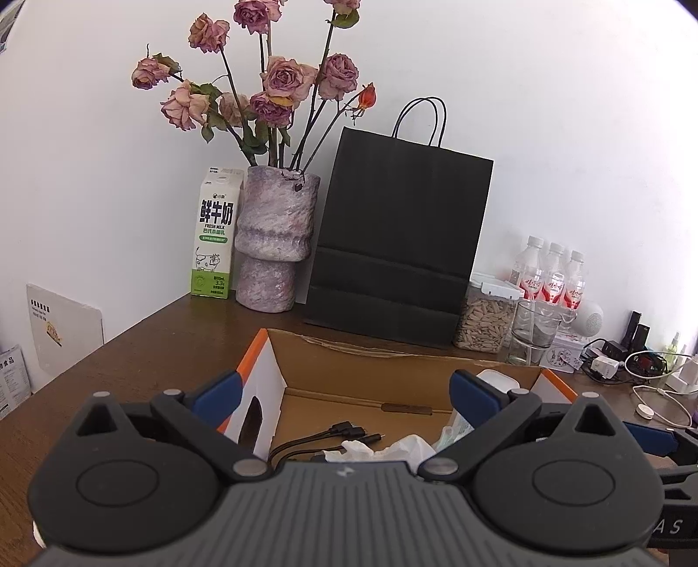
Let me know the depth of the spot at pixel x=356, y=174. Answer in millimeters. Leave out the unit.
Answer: 483
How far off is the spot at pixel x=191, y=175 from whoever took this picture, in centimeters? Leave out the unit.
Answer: 59.2
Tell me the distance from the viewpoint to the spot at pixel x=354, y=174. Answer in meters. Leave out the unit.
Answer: 0.483
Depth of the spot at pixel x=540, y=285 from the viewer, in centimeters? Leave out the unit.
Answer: 56.0
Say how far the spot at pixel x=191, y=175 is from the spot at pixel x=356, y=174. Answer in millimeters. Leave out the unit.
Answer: 359
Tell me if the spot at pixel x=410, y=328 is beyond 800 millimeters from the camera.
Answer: Nope
